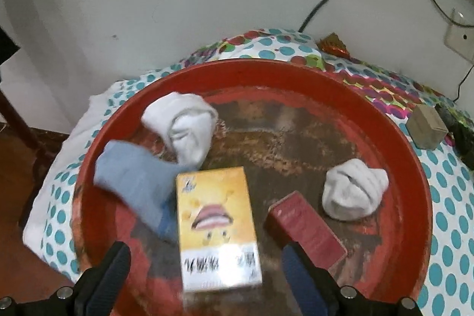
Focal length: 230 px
Along the camera's depth axis, the round red tray at (289,123) relative to the yellow box at (218,242) is farther.
To reach the yellow box at (218,242), the small white cloth roll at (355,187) would have to move horizontally in the image, toward the left.
the small white cloth roll is the destination; in depth from the camera, the round red tray at (289,123) goes closer
The way the round red tray at (289,123) must go, vertically in the frame, to land at the yellow box at (218,242) is down.
The small white cloth roll is the target; the vertical direction the yellow box at (218,242) needs to travel in the image is up.
